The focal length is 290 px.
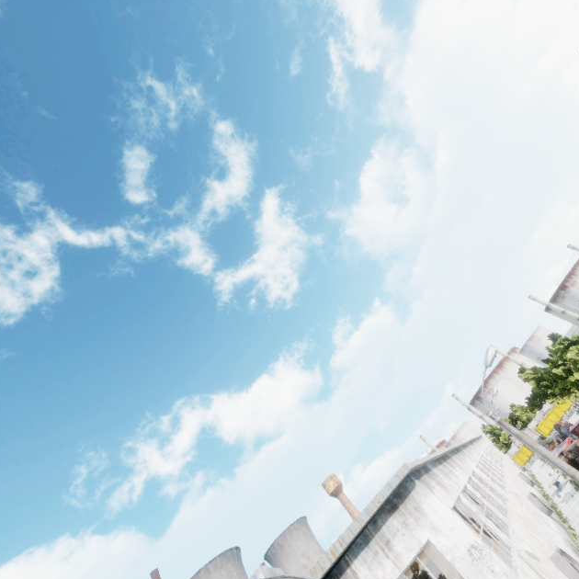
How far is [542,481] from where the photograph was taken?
47.8m

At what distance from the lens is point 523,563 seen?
1261 centimetres

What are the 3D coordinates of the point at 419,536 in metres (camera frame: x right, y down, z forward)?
(5.43, 10.24, 12.25)

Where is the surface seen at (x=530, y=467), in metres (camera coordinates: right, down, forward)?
(52.68, 38.66, 64.33)

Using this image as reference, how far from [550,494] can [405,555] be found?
4356cm

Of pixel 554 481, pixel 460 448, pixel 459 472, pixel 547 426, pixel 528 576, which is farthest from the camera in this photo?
pixel 547 426

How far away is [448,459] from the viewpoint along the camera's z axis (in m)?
21.7

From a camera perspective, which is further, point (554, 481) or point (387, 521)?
point (554, 481)

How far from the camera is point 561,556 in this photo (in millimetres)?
15413

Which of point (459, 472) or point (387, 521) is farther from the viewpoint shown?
point (459, 472)

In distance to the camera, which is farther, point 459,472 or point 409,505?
point 459,472

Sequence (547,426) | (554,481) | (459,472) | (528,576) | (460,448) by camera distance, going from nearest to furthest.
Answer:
(528,576)
(459,472)
(460,448)
(554,481)
(547,426)

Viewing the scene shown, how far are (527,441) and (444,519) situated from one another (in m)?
4.64

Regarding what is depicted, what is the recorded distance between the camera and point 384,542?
42.0ft

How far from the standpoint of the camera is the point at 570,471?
10.1m

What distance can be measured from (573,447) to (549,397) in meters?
30.6

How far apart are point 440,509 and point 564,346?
35.6 meters

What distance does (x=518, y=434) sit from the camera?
11.2 meters

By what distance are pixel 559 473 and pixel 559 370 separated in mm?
14347

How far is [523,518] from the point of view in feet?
66.5

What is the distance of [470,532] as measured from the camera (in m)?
11.8

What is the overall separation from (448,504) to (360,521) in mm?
4050

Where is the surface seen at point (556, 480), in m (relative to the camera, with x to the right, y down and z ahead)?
(33.84, 24.07, 37.36)
